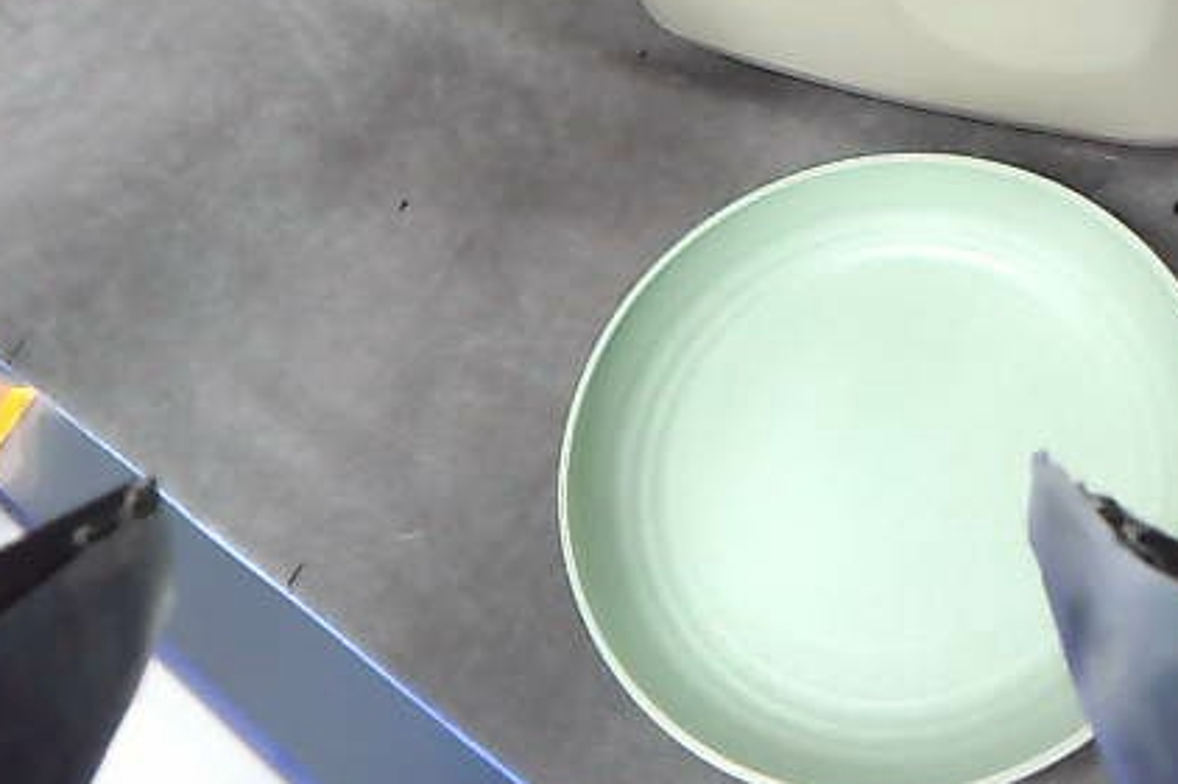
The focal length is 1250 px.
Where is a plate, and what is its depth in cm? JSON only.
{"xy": [900, 472], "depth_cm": 38.6}
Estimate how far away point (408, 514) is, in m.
0.456
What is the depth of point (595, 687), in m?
0.397
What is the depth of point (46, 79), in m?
0.692
